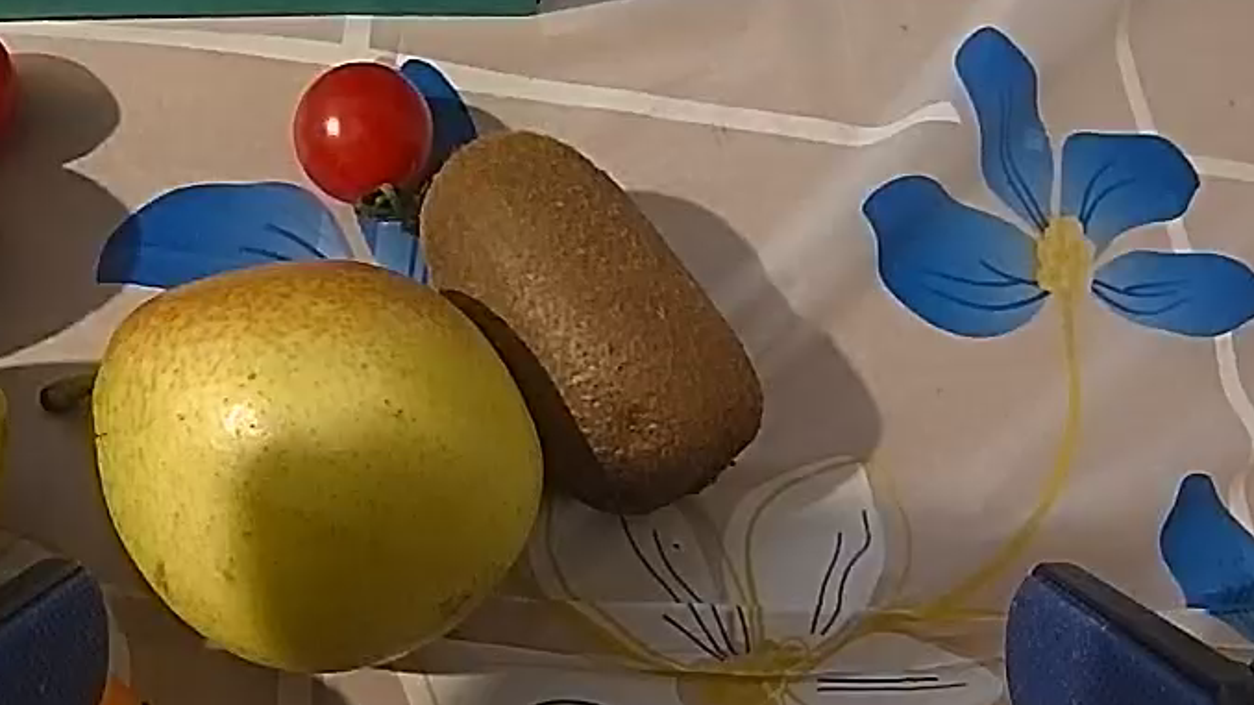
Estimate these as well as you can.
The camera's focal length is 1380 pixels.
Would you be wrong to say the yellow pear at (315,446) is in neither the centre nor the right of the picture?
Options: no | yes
no
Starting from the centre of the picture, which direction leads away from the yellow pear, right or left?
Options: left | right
right
